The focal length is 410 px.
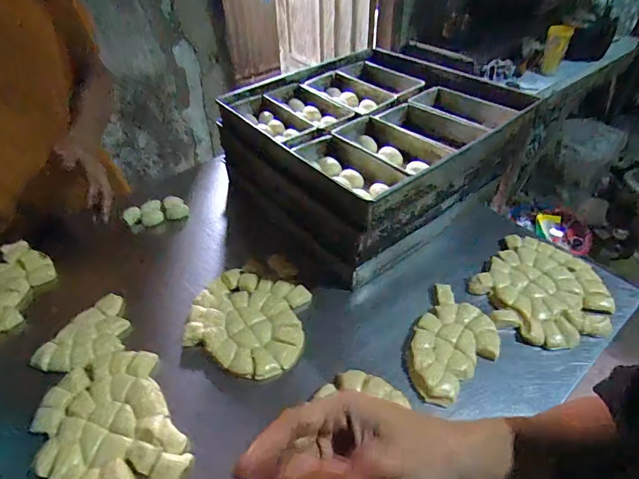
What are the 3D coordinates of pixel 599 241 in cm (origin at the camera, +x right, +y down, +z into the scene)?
(117.9, 0.8, 173.9)

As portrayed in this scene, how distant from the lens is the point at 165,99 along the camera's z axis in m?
1.273

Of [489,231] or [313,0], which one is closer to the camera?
[489,231]

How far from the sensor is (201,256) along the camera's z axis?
83.8 cm

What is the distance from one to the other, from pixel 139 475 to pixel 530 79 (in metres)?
1.739

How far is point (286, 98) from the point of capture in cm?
88.7

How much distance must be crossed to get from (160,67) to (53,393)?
37.68 inches

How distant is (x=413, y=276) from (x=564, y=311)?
10.91 inches

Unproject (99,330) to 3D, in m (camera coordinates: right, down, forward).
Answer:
(-0.351, 0.146, 0.658)

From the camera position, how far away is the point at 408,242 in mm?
789

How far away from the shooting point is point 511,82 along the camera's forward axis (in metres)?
1.635

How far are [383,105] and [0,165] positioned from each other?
69.8 centimetres

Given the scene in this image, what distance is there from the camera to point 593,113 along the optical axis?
200.7 centimetres

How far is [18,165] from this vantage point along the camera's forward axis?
729 mm

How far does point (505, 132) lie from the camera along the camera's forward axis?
28.02 inches

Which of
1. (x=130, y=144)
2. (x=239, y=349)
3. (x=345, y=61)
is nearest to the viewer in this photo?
(x=239, y=349)

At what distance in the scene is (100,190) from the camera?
671 millimetres

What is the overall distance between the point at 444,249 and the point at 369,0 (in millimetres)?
1503

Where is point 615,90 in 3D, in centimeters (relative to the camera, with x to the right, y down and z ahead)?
(145.6, -73.5, 202.8)

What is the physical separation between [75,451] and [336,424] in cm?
44.1

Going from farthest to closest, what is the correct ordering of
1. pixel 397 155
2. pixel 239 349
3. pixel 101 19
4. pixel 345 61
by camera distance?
1. pixel 101 19
2. pixel 345 61
3. pixel 397 155
4. pixel 239 349

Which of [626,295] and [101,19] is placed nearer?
[626,295]
